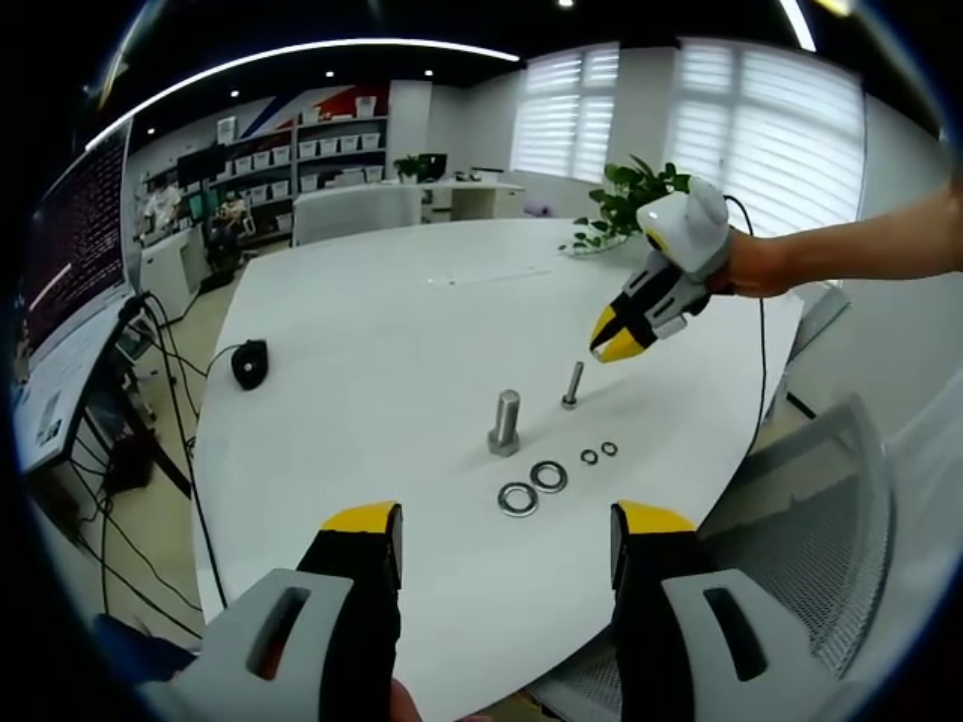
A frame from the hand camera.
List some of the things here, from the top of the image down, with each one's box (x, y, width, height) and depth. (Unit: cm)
- white storage bin: [271, 146, 19, 19]; 263.8 cm
- green potted plant: [560, 155, 131, 101]; 84.3 cm
- green potted plant: [394, 155, 32, 27]; 249.2 cm
- white storage bin: [364, 165, 20, 19]; 344.4 cm
- white storage bin: [271, 180, 19, 19]; 286.2 cm
- black computer mouse: [232, 340, 37, 51]; 33.0 cm

